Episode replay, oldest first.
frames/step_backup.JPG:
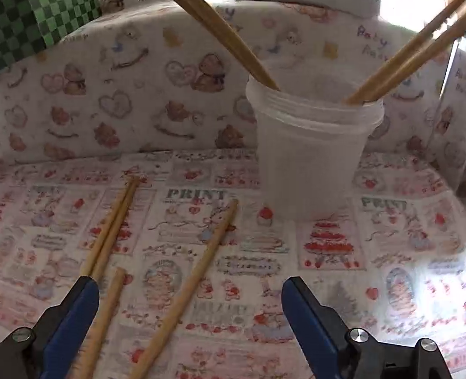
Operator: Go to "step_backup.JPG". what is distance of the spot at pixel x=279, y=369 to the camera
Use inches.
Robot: 5.1
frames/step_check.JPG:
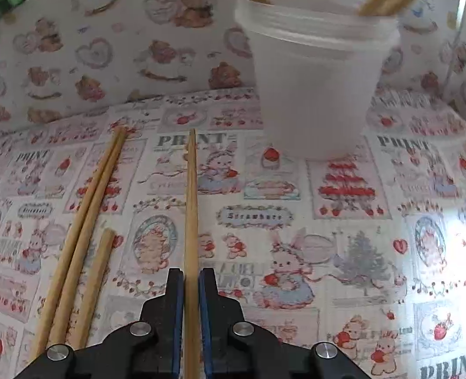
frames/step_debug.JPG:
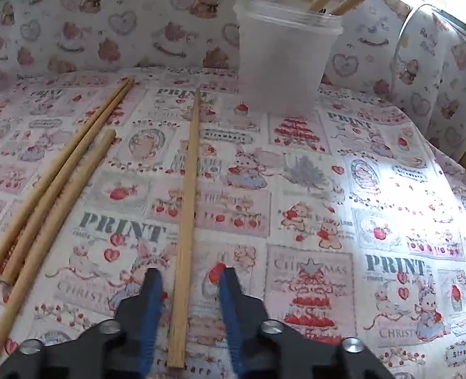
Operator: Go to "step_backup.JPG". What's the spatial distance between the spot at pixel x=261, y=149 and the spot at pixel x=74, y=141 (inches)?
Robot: 8.3
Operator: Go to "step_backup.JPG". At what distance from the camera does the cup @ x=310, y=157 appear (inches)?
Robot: 6.4
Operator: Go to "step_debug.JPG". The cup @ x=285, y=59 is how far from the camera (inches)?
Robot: 7.8
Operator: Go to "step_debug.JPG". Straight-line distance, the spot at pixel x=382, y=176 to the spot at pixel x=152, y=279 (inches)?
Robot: 7.7
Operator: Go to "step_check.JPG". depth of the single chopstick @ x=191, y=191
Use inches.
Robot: 6.4
